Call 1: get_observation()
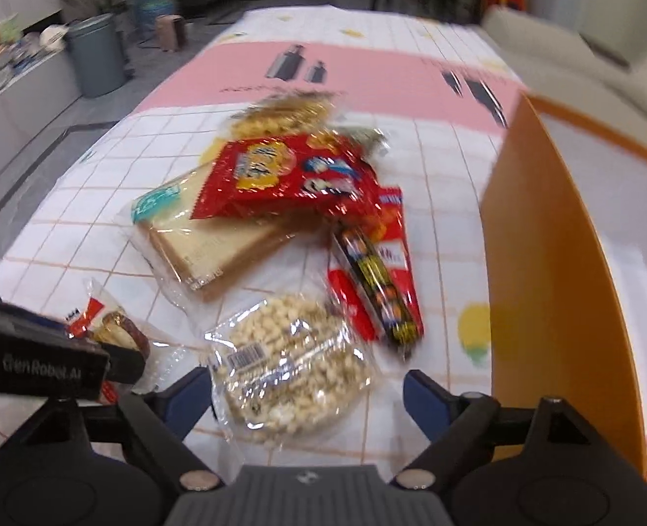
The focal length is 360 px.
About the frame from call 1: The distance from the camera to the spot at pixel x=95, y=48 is one hundred twenty-six centimetres.
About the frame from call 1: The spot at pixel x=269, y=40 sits sixty-two centimetres from the camera.
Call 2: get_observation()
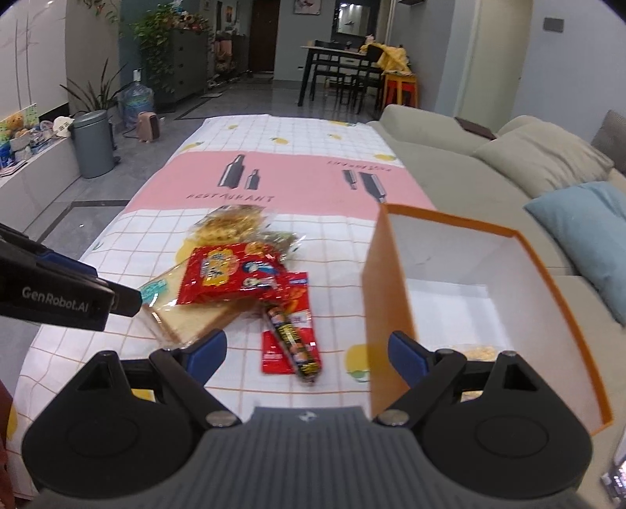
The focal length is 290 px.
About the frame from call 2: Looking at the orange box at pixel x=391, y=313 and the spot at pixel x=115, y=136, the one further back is the spot at pixel x=115, y=136.
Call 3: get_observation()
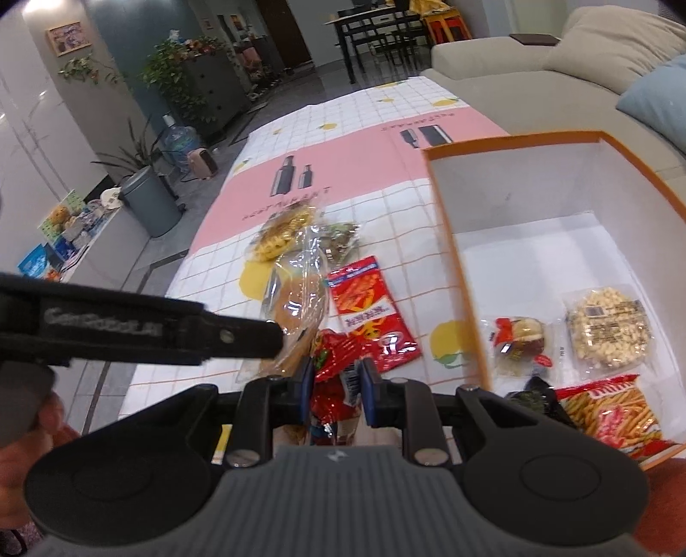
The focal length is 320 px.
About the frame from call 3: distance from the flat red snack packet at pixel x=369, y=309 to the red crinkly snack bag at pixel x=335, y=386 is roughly twenty centimetres
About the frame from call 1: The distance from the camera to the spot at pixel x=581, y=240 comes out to fourteen centimetres.
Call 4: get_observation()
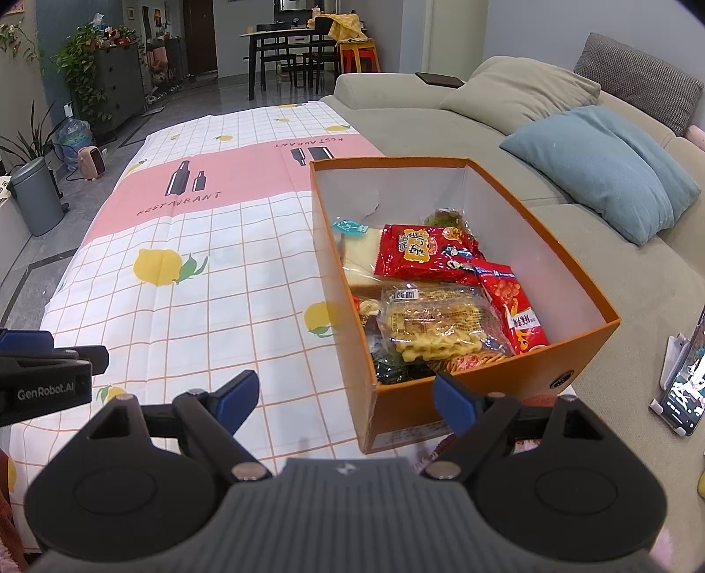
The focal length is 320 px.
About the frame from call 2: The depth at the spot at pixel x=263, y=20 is three hundred ninety-three centimetres.
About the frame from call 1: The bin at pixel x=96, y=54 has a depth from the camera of one hundred twenty-nine centimetres.
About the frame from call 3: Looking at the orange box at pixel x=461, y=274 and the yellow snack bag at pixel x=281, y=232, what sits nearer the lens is the orange box.
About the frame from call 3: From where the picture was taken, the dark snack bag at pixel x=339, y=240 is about thirty-seven centimetres away.
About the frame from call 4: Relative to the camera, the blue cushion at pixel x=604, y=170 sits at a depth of forty-eight centimetres.
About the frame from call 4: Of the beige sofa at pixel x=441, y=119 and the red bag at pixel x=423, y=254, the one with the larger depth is the beige sofa.
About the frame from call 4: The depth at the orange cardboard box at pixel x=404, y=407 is nineteen centimetres.
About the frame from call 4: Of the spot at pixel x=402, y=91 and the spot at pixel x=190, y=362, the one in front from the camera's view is the spot at pixel x=190, y=362.
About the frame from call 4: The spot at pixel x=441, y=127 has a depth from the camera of eighty-three centimetres.
